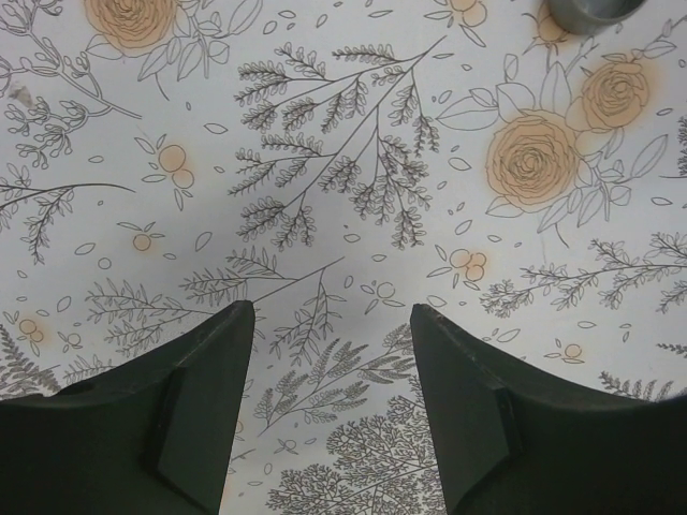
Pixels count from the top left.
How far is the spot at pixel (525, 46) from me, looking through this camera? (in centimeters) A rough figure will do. I'd estimate 17 centimeters.
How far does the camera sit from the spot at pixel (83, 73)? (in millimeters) The depth is 181 millimeters.
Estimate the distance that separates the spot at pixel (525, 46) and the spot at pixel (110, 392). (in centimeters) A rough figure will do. Around 19 centimeters.
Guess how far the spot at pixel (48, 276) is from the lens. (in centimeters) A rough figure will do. Close to 20 centimeters.
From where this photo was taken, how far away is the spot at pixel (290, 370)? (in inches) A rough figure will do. About 8 inches.
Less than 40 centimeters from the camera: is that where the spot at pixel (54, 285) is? yes
